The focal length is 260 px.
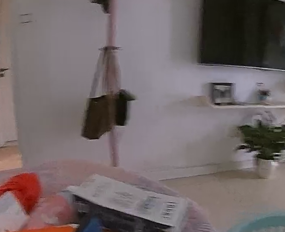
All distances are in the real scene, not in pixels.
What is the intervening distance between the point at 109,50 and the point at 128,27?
32.0 cm

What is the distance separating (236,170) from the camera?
2.12 meters

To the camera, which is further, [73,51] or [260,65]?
[260,65]

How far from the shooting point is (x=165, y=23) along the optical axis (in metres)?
1.80

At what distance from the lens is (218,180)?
6.465 ft

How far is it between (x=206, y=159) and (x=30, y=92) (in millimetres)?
1456

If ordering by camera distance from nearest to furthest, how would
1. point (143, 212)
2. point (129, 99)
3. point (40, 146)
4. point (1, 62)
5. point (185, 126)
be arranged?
point (143, 212) < point (129, 99) < point (40, 146) < point (185, 126) < point (1, 62)

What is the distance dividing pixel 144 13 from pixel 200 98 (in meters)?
0.77

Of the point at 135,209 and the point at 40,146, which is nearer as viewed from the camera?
the point at 135,209

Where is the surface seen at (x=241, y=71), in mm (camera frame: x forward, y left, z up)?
(1982, -778, 369)

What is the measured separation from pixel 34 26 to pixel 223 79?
4.783 feet

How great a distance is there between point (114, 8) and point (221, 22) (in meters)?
0.80

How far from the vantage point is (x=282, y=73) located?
2057 millimetres

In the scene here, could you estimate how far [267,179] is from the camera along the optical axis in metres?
1.93

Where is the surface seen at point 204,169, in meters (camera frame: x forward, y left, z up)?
(2.088, -0.508, -0.442)

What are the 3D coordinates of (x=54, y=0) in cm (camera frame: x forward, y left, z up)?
(162.4, 63.5, 79.7)

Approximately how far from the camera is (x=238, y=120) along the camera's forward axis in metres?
2.06

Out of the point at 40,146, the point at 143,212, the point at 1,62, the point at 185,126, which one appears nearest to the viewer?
the point at 143,212

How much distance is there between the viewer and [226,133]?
2058 mm

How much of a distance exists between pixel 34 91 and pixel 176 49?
104.6cm

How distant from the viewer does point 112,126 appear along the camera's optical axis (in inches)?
64.62

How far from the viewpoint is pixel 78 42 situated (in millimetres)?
1712
